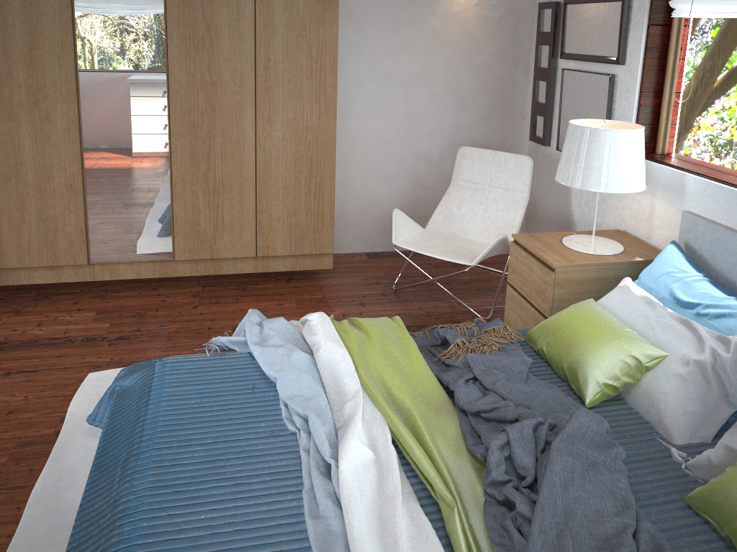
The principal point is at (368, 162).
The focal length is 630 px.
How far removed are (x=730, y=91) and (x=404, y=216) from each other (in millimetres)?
1774

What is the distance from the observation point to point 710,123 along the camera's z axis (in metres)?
2.87

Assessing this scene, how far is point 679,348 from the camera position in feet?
6.74

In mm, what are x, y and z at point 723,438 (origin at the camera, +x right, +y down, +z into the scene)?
(995, 776, 1760)

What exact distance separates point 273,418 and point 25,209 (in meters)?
2.00

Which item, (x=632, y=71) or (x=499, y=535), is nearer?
(x=499, y=535)

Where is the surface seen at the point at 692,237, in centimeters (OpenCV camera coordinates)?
(141, 33, 274)

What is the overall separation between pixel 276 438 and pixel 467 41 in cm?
295

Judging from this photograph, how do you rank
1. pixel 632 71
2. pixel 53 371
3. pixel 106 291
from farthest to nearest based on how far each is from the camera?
1. pixel 106 291
2. pixel 632 71
3. pixel 53 371

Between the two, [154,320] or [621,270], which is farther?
[154,320]

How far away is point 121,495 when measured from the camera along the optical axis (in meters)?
1.63

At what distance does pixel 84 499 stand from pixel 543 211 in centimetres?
314

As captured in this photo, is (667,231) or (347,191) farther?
(347,191)

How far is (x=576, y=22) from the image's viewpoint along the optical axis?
3.64 meters

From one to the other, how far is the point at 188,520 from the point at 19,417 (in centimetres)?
124

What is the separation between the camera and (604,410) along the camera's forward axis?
2048 mm

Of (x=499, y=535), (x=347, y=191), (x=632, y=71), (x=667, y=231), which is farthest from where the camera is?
(x=347, y=191)

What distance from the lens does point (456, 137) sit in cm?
426

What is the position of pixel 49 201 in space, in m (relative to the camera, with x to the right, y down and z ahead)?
(-1.64, 0.20, 3.22)

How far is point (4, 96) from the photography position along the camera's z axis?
121 inches

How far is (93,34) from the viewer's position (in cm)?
311

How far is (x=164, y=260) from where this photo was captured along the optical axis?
3.44 meters

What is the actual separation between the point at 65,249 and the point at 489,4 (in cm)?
293
